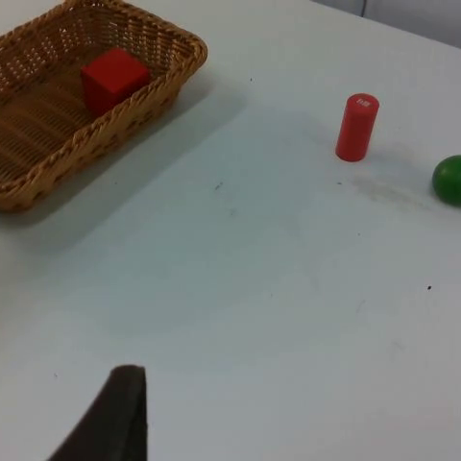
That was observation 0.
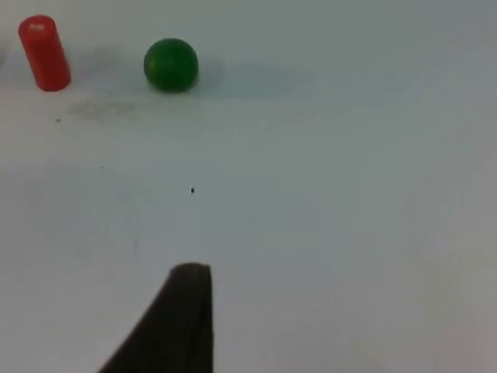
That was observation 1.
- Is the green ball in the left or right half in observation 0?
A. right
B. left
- A
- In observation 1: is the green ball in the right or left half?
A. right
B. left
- B
